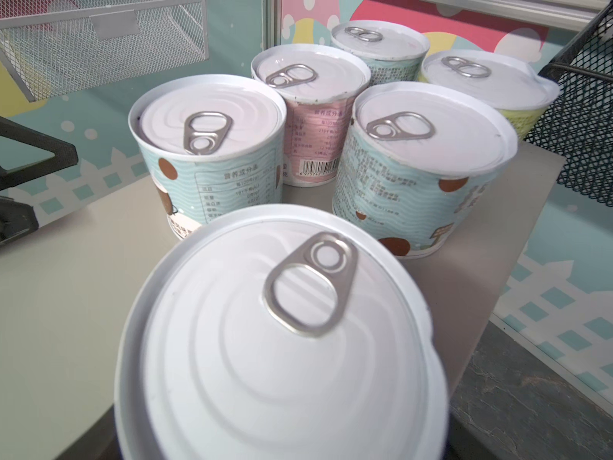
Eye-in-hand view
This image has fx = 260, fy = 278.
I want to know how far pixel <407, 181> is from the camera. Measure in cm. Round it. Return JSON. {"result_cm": 12}
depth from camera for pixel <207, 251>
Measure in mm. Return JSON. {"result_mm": 78}
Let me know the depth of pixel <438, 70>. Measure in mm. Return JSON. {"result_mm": 176}
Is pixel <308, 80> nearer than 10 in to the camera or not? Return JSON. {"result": true}
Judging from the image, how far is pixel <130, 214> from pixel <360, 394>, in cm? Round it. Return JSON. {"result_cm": 16}
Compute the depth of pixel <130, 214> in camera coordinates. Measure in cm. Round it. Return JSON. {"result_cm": 15}
